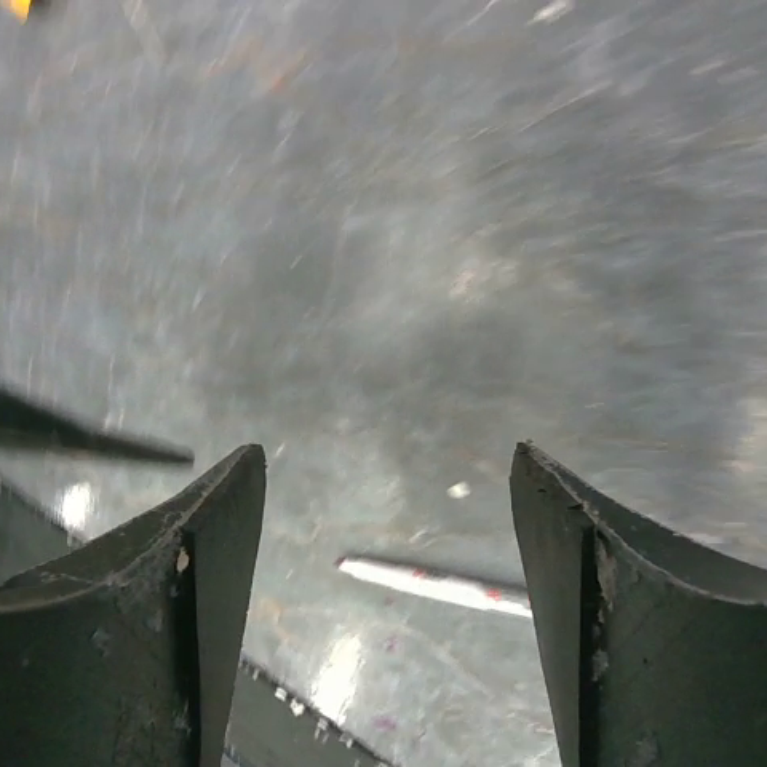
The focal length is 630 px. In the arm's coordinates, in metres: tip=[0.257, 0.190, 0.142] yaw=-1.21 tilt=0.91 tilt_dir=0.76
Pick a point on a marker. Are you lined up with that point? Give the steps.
Marker: at (430, 584)
Spot straight below the gripper: (525, 406)
Offset right in the picture ≈ -0.046 m
Offset up in the picture ≈ -0.086 m
Picture right, in the arm's axes = (cos(yaw), sin(yaw)) = (cos(-1.21), sin(-1.21)) = (0.353, -0.936)
Picture up, in the arm's axes = (-sin(yaw), cos(yaw)) = (0.936, 0.353)
Move = offset right × picture right + offset up × picture up = -0.046 × (0.353, -0.936) + (-0.086) × (0.936, 0.353) = (-0.097, 0.013) m
Target = tip + move = (0.257, 0.190) + (-0.097, 0.013) = (0.160, 0.203) m
Distance to move = √((-0.097)² + 0.013²) = 0.098 m
Lined up (within 0.02 m)? 0.098 ≥ 0.02, so no
